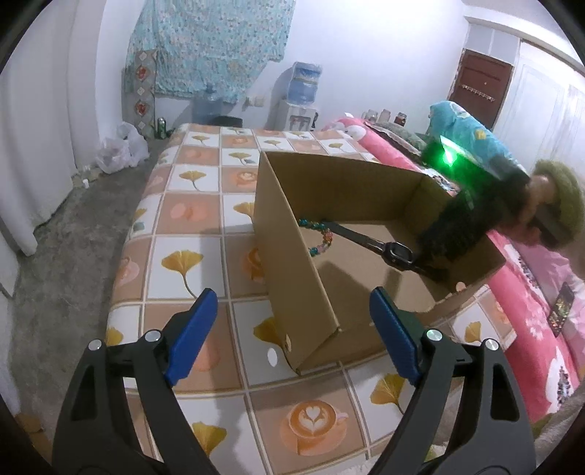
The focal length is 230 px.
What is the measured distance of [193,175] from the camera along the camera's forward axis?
0.38 m

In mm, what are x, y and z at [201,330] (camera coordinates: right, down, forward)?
(-41, 43, 86)

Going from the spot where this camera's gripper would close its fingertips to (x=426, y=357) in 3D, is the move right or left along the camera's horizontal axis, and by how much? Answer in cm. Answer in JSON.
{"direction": "right", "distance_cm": 4.8}

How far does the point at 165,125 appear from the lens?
4.980ft

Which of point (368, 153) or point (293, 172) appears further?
point (368, 153)

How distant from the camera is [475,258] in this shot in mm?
249

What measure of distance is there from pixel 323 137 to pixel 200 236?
54.7cm

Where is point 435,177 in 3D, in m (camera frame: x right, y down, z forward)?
(0.474, -0.184, 0.633)

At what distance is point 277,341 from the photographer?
204mm

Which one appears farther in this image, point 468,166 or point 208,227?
point 208,227

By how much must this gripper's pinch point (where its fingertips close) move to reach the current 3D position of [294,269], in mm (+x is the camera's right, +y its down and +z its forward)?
(1, -8, 31)

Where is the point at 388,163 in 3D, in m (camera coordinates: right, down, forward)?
(0.281, -0.206, 0.610)

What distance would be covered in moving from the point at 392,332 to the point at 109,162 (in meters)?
1.61

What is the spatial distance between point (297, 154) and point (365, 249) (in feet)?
0.57

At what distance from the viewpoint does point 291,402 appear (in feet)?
0.52

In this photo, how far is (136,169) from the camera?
1156 millimetres

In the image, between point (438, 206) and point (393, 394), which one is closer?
point (393, 394)

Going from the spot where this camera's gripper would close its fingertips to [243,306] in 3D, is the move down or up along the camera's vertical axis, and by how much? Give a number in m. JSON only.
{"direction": "down", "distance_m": 0.043}

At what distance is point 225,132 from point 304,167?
1.369 feet

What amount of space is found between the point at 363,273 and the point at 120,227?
3.431 feet

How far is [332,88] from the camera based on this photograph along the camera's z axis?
177.3 cm

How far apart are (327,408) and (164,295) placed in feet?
0.66

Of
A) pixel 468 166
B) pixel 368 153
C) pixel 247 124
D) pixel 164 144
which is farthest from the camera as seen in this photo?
pixel 247 124

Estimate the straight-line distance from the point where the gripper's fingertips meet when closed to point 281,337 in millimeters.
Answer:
98

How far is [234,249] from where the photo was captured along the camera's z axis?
279 millimetres

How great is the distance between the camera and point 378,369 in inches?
7.73

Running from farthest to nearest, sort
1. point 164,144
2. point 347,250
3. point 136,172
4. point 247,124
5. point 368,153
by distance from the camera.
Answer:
point 247,124 > point 164,144 > point 136,172 > point 368,153 > point 347,250
